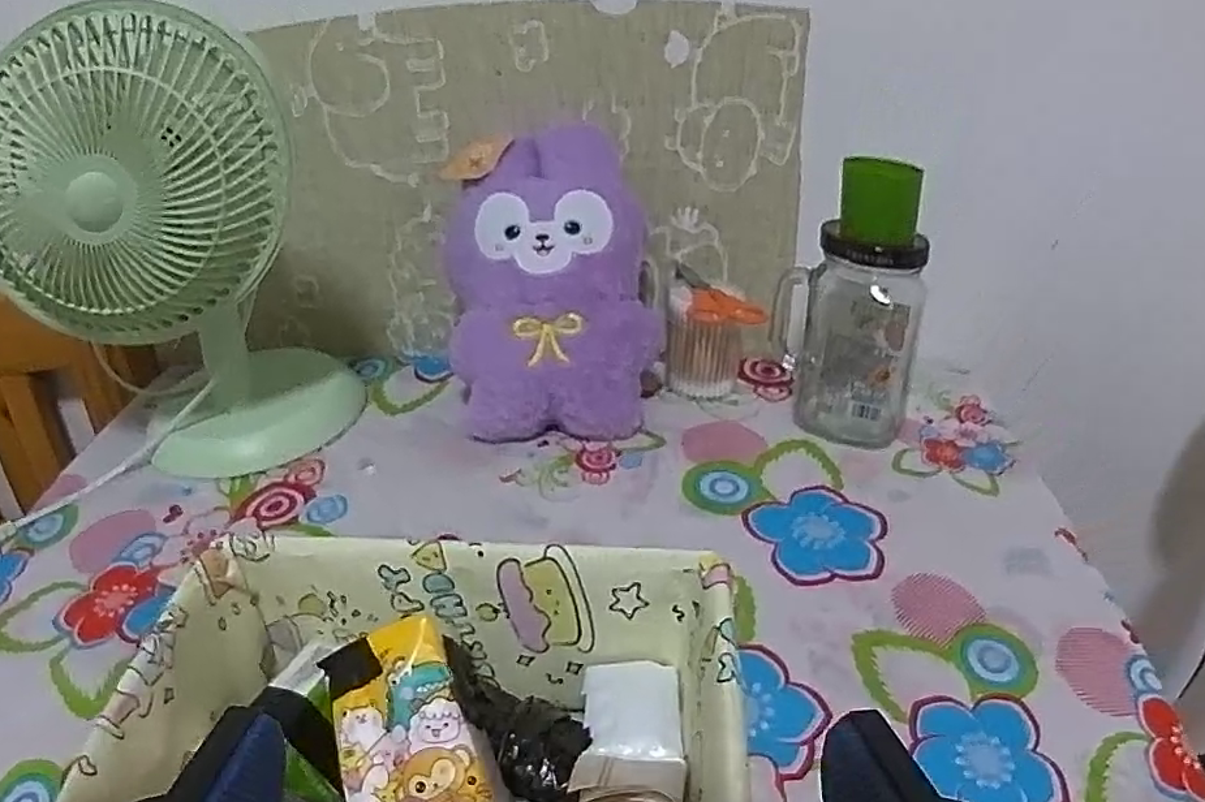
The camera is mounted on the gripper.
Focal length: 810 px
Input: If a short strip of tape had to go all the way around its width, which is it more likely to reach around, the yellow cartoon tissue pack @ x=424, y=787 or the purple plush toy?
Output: the yellow cartoon tissue pack
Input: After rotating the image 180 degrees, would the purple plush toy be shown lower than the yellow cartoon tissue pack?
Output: yes
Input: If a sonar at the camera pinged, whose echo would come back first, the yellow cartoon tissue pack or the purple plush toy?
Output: the yellow cartoon tissue pack
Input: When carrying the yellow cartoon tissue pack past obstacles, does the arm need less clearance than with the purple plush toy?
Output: yes
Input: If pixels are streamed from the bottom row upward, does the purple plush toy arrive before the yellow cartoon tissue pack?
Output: no
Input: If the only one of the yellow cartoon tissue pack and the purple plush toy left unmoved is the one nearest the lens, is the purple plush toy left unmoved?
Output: no
